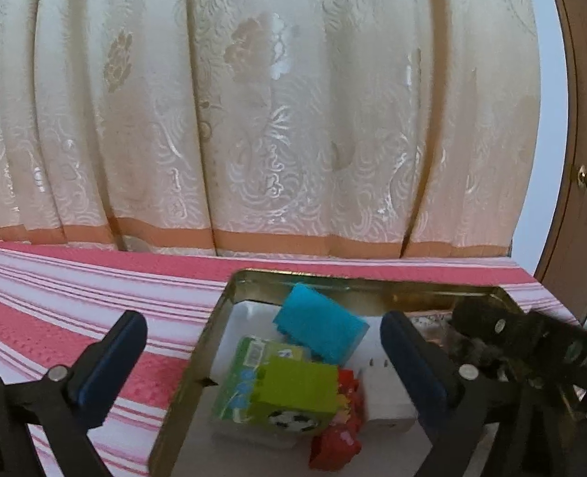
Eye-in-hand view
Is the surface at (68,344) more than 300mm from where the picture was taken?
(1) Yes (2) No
2
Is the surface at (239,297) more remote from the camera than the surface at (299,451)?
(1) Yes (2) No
1
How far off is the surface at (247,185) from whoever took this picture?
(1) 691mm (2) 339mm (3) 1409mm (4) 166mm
2
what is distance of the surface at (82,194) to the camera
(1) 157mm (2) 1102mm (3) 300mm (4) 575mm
3
